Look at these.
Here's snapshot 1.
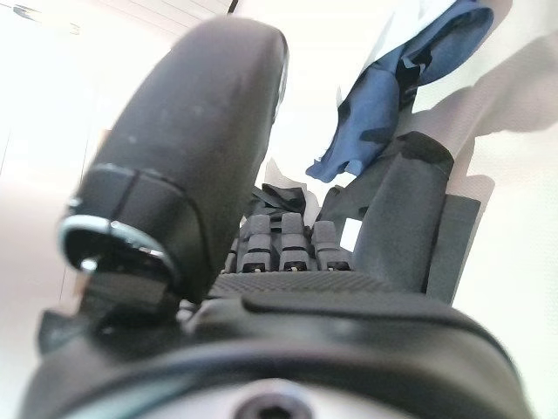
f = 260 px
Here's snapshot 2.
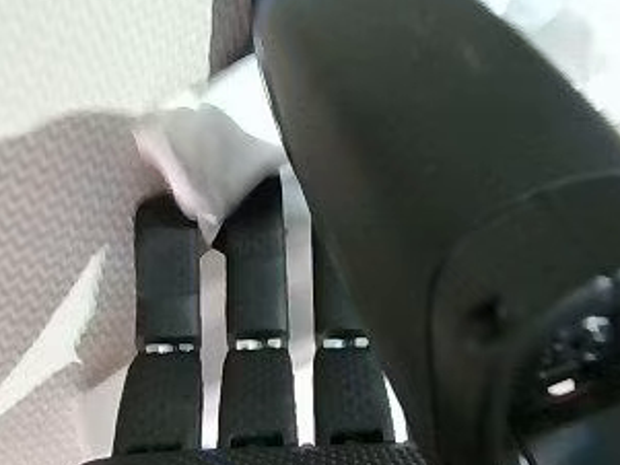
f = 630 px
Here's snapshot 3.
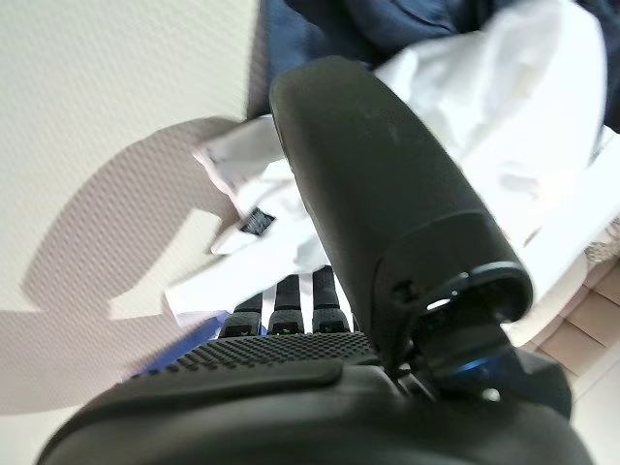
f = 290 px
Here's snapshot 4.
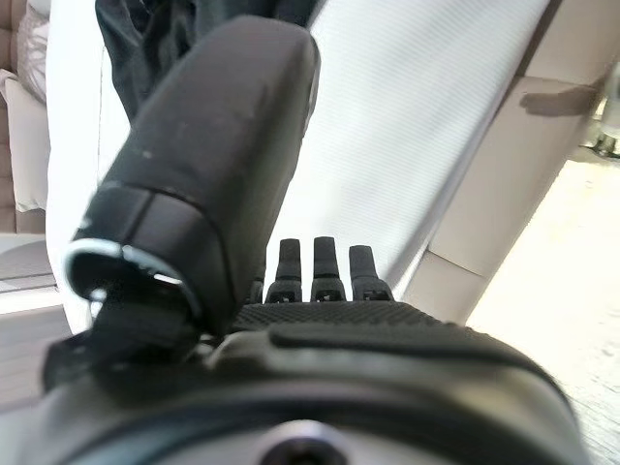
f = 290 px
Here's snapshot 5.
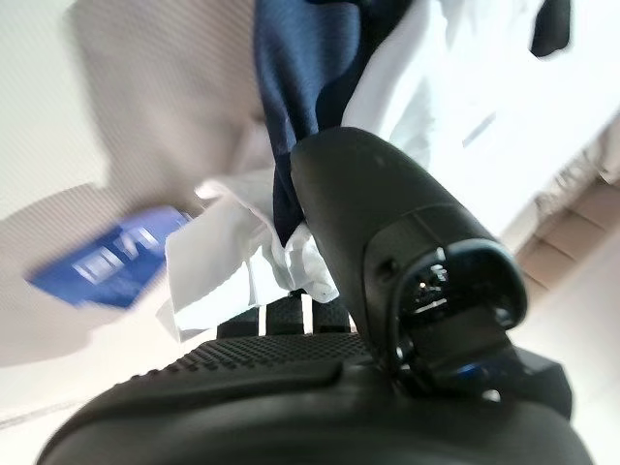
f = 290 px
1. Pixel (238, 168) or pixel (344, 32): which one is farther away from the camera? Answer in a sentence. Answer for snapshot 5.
In terms of distance to the camera, between pixel (238, 168) and pixel (344, 32) the larger belongs to pixel (238, 168).
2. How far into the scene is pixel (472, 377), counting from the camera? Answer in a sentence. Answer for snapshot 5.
Seen from the camera, pixel (472, 377) lies at a depth of 4.7 cm.
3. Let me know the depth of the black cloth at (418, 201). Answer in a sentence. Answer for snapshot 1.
The camera sees the black cloth at (418, 201) at a depth of 23.2 cm.
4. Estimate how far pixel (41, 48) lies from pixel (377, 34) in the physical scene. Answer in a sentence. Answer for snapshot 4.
The Euclidean distance from pixel (377, 34) to pixel (41, 48) measures 179.3 cm.
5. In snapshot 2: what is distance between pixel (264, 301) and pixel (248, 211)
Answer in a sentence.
Pixel (264, 301) and pixel (248, 211) sit about 2.0 cm from each other.
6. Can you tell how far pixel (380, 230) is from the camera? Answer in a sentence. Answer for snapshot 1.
Seen from the camera, pixel (380, 230) lies at a depth of 23.6 cm.
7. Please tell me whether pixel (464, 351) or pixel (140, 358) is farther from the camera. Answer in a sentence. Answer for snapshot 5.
Of pixel (464, 351) and pixel (140, 358), the camera is farther from pixel (140, 358).
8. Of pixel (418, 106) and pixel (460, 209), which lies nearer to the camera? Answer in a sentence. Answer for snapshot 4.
Checking pixel (418, 106) against pixel (460, 209), the one with less depth is pixel (418, 106).
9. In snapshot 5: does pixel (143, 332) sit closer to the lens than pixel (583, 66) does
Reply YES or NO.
YES.
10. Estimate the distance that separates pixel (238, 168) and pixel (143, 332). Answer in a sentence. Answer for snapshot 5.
Taking depth into account, pixel (238, 168) and pixel (143, 332) are 20.4 cm apart.
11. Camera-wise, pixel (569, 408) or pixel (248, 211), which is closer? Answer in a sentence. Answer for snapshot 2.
In the depth comparison of pixel (569, 408) and pixel (248, 211), the closer one is pixel (569, 408).
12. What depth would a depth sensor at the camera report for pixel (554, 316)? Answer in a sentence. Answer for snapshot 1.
The camera depth at pixel (554, 316) is 20.1 cm.
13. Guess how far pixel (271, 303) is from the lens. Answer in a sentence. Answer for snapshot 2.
Pixel (271, 303) is at a depth of 12.9 cm.
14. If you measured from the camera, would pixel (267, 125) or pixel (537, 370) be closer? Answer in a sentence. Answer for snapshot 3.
Of the two, pixel (267, 125) and pixel (537, 370), the one nearest the camera is pixel (537, 370).
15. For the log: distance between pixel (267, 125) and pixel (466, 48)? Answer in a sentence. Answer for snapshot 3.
The Euclidean distance from pixel (267, 125) to pixel (466, 48) measures 8.2 cm.
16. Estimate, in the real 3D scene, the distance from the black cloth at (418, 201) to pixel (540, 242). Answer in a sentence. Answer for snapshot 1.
Pixel (540, 242) lies at a distance from the black cloth at (418, 201) of about 10.1 cm.
